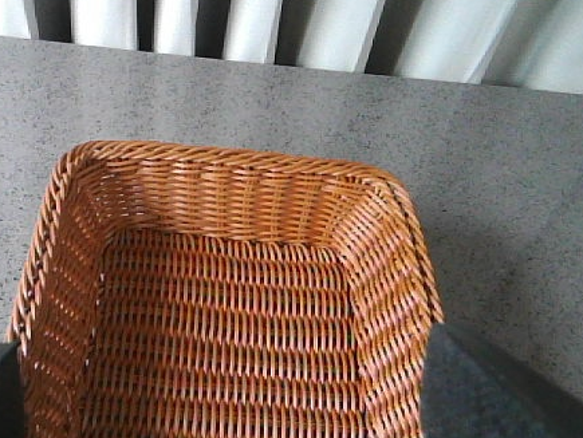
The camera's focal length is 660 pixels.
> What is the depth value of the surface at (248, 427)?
About 38.3 centimetres.
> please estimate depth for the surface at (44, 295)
35.8 centimetres.
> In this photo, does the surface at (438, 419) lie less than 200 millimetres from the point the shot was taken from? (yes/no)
yes
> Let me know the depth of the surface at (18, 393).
Its depth is about 9.8 centimetres.
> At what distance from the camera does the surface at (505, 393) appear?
It's roughly 8.6 centimetres from the lens.
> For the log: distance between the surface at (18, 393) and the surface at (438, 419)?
Just about 6.4 centimetres.
